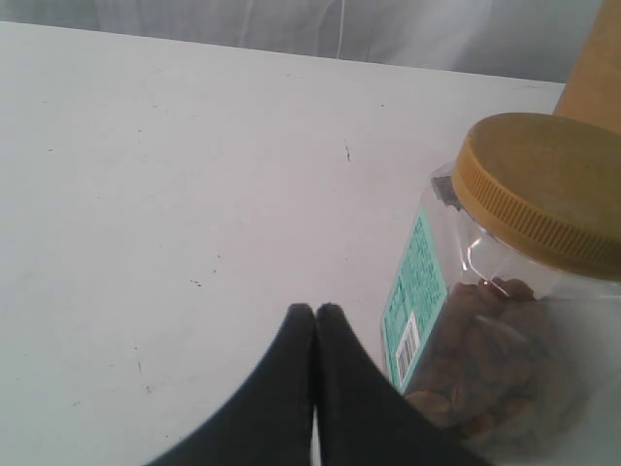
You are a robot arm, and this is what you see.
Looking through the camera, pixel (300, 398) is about 7.6 centimeters away.
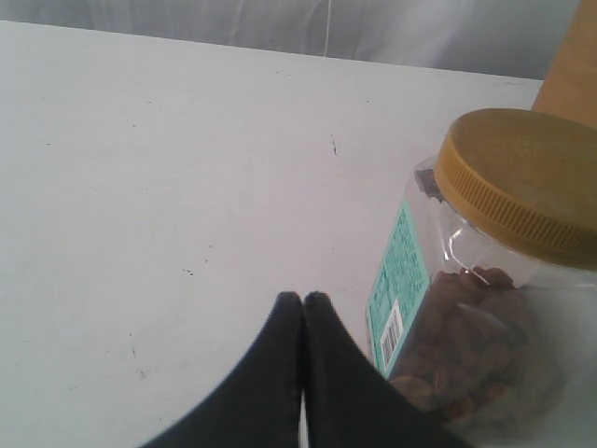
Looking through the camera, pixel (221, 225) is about 36.8 centimeters away.
